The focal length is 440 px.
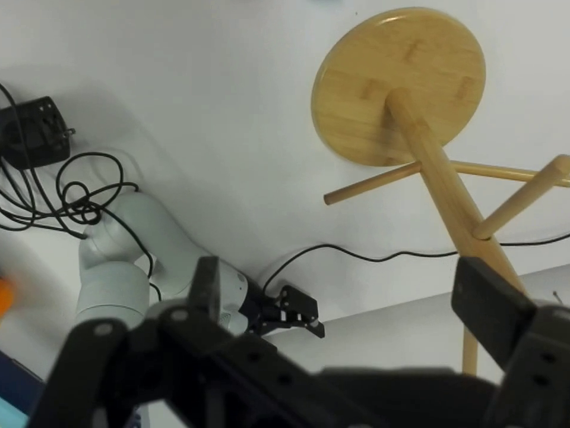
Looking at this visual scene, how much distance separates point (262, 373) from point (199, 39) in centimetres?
38.3

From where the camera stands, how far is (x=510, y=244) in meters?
0.607

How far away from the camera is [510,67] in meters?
0.447

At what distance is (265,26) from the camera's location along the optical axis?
404 millimetres

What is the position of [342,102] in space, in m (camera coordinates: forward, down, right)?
(0.450, -0.113, 0.058)

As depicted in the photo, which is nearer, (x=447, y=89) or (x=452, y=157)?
(x=447, y=89)

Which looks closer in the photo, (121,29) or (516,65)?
(121,29)

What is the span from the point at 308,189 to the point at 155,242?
193 mm

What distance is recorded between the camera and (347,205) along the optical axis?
0.551 m

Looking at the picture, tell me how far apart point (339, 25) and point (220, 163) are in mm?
193

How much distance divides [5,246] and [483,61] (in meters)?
0.613

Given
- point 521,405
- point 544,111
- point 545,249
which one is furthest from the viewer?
point 545,249

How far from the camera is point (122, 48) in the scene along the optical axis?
0.406 metres

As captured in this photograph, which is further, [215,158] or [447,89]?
[215,158]

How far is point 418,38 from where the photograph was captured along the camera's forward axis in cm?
41.2

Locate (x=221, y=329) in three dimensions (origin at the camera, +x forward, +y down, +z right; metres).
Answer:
(0.107, 0.029, -0.016)

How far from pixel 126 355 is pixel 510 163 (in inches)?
20.51

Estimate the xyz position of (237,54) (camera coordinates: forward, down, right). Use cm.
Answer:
(41.8, -15.4, -4.6)

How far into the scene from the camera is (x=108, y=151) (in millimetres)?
479

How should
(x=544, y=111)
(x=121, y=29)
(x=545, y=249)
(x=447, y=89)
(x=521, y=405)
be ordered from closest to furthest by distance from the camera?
(x=521, y=405) → (x=121, y=29) → (x=447, y=89) → (x=544, y=111) → (x=545, y=249)

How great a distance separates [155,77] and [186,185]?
0.135 m

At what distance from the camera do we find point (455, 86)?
442mm

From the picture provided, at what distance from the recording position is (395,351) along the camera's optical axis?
0.648 metres
